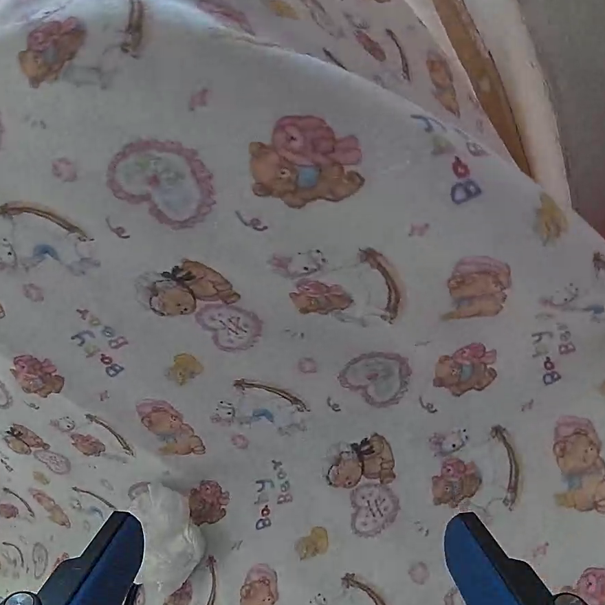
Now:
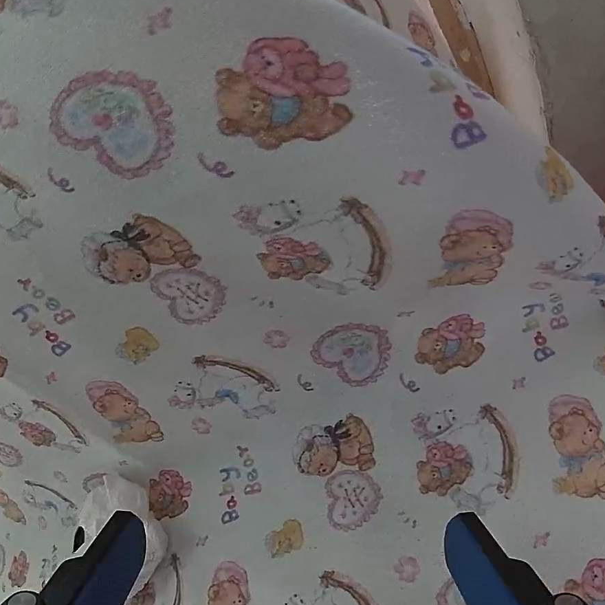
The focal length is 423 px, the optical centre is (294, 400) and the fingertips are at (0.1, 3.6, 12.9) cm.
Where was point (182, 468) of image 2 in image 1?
[221, 479]
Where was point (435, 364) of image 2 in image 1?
[451, 388]
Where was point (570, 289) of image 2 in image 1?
[572, 319]
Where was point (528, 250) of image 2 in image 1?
[527, 287]
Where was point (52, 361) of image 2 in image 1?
[106, 381]
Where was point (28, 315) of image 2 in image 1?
[85, 340]
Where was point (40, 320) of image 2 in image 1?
[96, 345]
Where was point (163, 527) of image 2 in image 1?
[201, 532]
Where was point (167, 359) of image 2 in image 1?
[210, 382]
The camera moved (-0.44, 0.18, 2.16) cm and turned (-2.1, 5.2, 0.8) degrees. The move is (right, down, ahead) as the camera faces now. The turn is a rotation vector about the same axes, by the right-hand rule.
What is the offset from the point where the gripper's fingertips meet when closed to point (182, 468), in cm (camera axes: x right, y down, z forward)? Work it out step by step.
Match in image 1: (221, 479)
Lens distortion: small
Without the rotation = (221, 479) rotated by (2.1, -5.2, -0.8) degrees = (182, 466)
Shift in y = 466 - 468 = -2 px, too small to triangulate
Estimated depth ~ 22.1 cm
Right of the camera ~ -6.1 cm
Down from the camera ~ 3.7 cm
Offset = (right, down, depth) - fingertips = (-6.1, 3.7, 22.1) - (0.1, 3.6, 12.9) = (-6.2, 0.1, 9.2) cm
Would the fingertips close on that exact spot? no
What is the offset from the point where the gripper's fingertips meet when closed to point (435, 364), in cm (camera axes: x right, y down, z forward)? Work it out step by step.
Match in image 1: (451, 388)
Lens distortion: too large to triangulate
Estimated depth ~ 18.4 cm
Right of the camera ~ 6.4 cm
Down from the camera ~ -1.6 cm
Offset = (right, down, depth) - fingertips = (6.4, -1.6, 18.4) - (0.1, 3.6, 12.9) = (6.3, -5.2, 5.5) cm
Would the fingertips close on that exact spot? no
